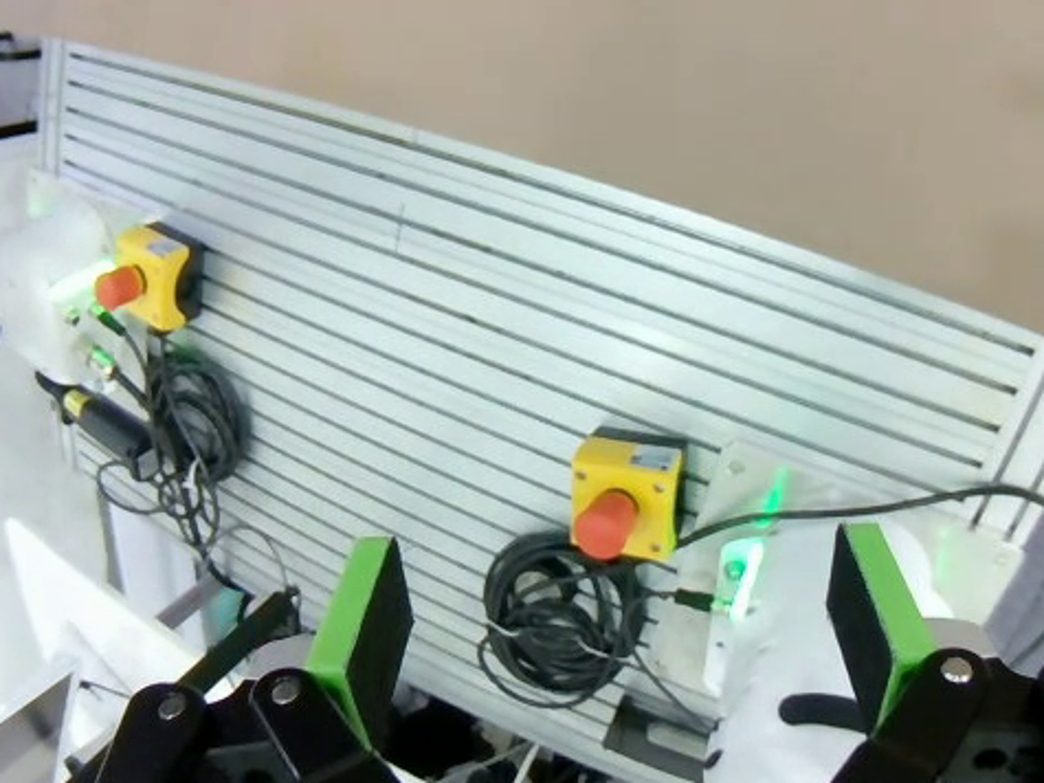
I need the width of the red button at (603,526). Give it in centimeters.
Looks like 4.7 cm.
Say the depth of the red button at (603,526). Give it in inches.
It's 20.5 in away.
